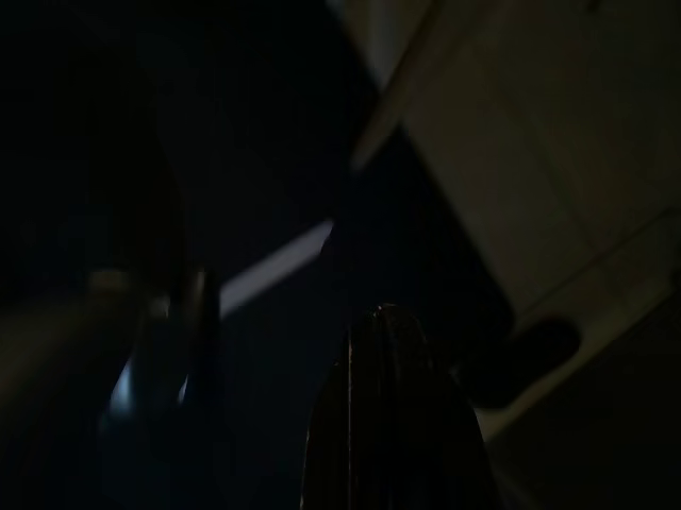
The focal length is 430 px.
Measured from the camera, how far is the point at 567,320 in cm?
65.2

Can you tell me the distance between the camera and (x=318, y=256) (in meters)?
0.614

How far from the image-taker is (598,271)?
2.131 feet

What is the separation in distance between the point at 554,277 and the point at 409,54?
0.407 metres

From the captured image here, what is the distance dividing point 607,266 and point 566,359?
155 mm

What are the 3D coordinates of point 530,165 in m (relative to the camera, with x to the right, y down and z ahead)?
(0.285, -0.125, 0.648)

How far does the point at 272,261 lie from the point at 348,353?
20.73 inches

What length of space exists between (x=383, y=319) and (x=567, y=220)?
64.6 centimetres

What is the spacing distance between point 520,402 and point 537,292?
0.166 metres

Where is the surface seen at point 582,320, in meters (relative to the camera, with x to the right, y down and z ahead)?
(0.368, 0.110, 0.656)

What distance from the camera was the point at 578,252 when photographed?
64.7 centimetres

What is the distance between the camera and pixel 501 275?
64.0 cm

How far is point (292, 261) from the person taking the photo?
2.003ft

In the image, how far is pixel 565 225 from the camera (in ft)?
2.130

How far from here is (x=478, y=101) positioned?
638mm

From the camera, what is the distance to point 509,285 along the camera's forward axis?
0.643 m

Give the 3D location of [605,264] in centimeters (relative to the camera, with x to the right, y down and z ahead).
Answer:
(40.2, 2.4, 65.3)
